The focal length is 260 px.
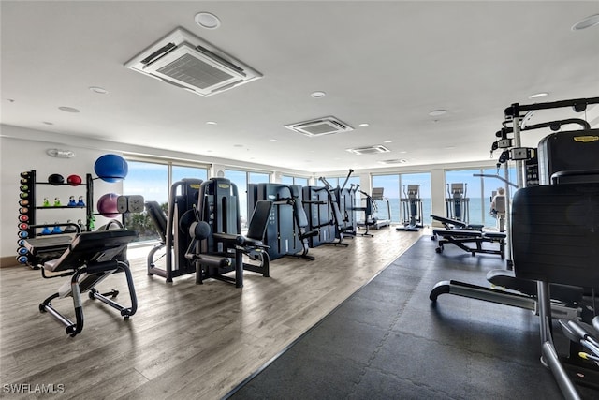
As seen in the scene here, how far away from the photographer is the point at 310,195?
6.46 meters

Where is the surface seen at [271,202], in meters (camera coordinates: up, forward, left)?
(-0.05, 4.25, 0.45)

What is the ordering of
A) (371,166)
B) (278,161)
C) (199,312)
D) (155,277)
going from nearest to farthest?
1. (199,312)
2. (155,277)
3. (278,161)
4. (371,166)

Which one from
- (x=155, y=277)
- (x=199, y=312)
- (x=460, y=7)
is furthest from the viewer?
(x=155, y=277)

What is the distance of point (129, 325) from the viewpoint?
2.54 meters

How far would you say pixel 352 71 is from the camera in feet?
9.69

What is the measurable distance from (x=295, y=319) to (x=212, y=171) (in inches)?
277

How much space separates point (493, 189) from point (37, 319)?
11.6 meters

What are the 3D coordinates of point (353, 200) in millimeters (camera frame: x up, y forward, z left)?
(0, 8523, -1771)

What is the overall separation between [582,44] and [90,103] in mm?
5887

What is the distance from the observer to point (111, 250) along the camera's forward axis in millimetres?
2631

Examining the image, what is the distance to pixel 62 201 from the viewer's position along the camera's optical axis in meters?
5.52

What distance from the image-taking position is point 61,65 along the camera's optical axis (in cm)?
268

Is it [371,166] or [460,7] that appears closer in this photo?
[460,7]

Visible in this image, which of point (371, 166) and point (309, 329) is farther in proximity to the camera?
point (371, 166)

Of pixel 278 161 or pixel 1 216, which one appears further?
pixel 278 161

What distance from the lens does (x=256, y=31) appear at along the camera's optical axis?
7.27 ft

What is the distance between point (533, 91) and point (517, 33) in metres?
1.81

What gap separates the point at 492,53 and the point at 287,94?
90.9 inches

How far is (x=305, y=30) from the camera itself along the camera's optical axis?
221 cm

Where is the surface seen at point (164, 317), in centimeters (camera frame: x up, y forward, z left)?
(-122, 271, 141)

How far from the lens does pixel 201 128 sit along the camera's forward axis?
5207 millimetres

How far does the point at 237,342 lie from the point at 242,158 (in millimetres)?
7484
